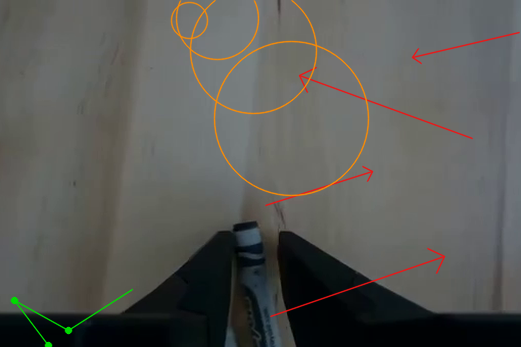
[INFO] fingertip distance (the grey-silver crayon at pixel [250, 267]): 1.5 centimeters
